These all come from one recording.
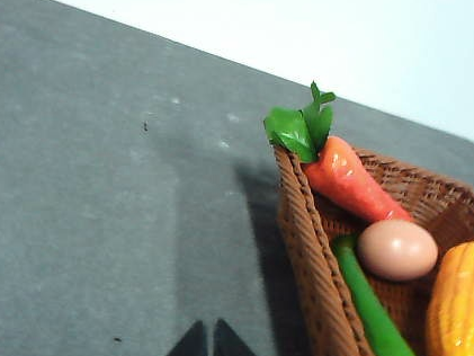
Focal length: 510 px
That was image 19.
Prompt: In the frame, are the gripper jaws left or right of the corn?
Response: Left

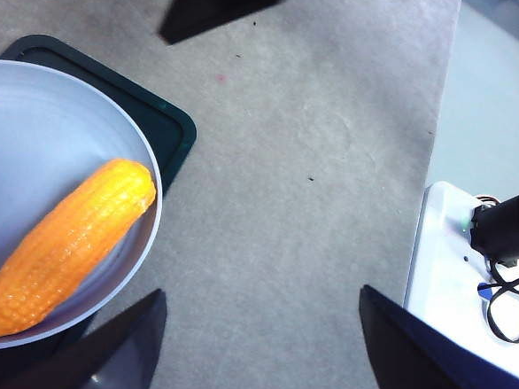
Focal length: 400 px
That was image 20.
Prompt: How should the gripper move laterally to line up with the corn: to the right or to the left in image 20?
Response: Left

